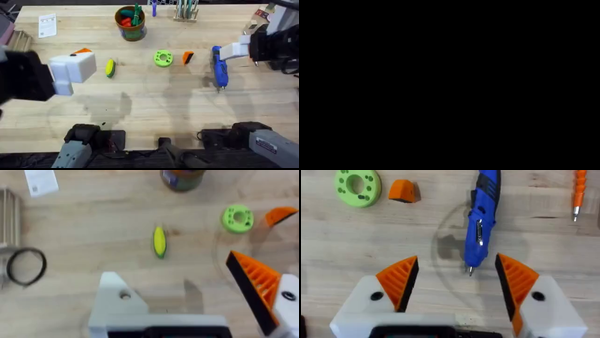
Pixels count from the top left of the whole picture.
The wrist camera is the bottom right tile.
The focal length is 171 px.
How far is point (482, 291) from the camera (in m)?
0.391
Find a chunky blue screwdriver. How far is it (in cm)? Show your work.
Pixel: (480, 214)
Opposite edges: (468, 220), (494, 224)
Size in the image = √((494 − 468)² + (224 − 220)²) = 26 px
Real size ≈ 5.1 cm
Depth = focal length × real size / size in the image = 171 × 5.1 / 26 = 33.5 cm
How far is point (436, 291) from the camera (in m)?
0.398
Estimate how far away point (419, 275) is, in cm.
39.3
